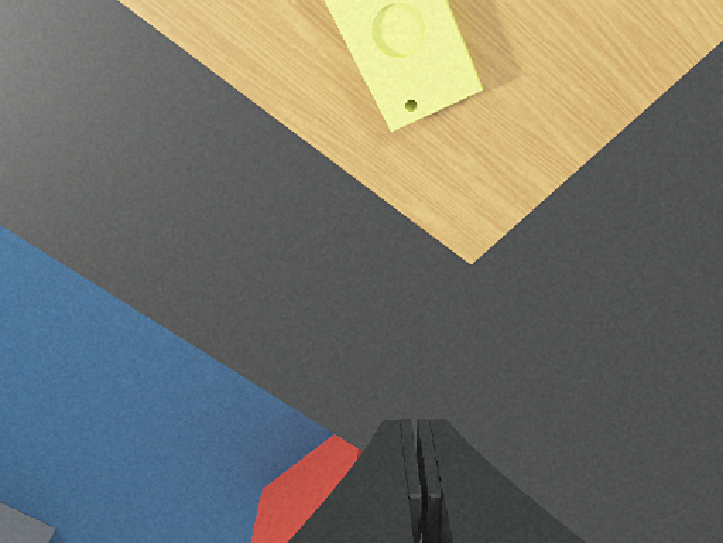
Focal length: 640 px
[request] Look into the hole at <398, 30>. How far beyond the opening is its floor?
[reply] 4 mm
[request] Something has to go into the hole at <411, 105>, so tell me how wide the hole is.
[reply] 8 mm
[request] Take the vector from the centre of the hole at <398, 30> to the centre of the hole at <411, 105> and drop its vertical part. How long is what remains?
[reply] 45 mm
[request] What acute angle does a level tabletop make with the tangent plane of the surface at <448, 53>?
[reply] 0 deg
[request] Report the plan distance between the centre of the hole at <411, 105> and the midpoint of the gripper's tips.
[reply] 38 mm
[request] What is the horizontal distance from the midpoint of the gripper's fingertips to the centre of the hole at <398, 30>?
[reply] 9 mm
